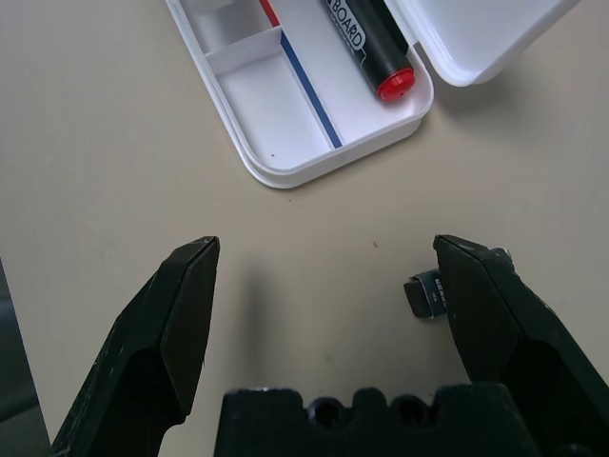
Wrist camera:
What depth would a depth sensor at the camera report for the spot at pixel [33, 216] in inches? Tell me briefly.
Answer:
6.0 inches.
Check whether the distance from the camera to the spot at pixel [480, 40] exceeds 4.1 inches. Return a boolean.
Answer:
True
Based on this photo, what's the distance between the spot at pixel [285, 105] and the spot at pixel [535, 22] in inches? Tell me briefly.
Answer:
Straight line: 3.7 inches.
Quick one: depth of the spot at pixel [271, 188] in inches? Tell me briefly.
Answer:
Roughly 6.3 inches from the viewpoint.
